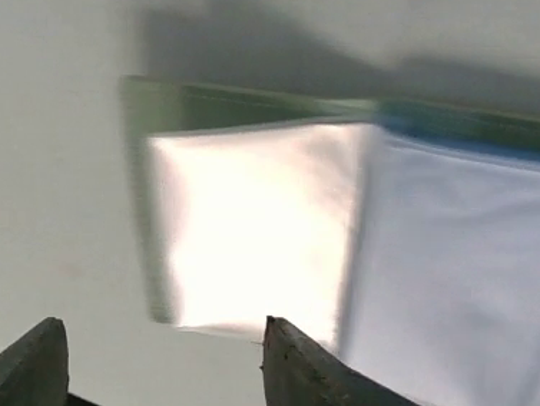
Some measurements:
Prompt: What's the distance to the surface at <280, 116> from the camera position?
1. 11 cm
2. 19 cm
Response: 2. 19 cm

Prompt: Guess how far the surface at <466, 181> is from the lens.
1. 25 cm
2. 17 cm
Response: 2. 17 cm

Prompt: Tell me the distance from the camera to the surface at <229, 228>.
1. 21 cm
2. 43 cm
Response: 1. 21 cm

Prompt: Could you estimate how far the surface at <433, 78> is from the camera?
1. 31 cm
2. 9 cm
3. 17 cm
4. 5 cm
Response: 3. 17 cm

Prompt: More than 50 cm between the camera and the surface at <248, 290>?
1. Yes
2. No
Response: 2. No

